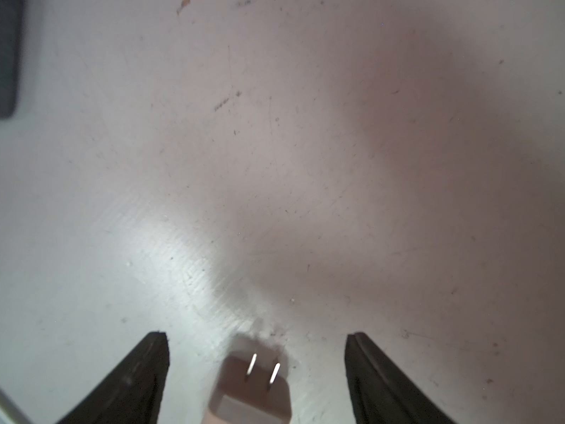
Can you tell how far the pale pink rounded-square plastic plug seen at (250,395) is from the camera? 11.7cm
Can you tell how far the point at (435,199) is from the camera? 14.1cm
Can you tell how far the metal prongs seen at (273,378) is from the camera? 13.5cm
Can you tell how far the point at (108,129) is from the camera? 12.8cm
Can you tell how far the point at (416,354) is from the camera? 14.4cm
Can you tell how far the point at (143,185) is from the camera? 13.1cm
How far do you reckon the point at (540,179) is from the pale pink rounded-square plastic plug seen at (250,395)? 19.1cm
